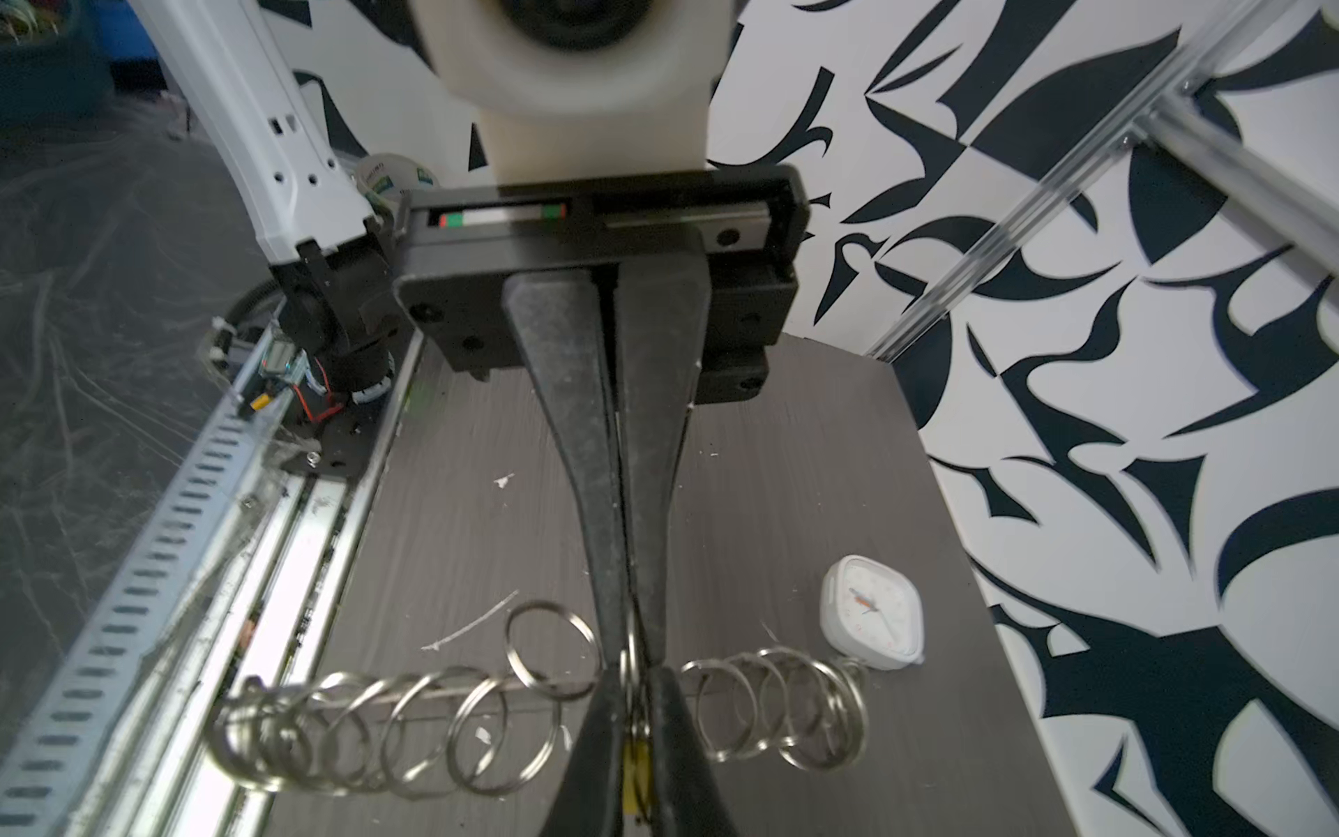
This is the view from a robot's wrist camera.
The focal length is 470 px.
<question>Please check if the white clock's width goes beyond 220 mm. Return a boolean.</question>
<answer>False</answer>
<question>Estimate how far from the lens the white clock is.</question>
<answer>Looking through the camera, the white clock is about 469 mm away.</answer>
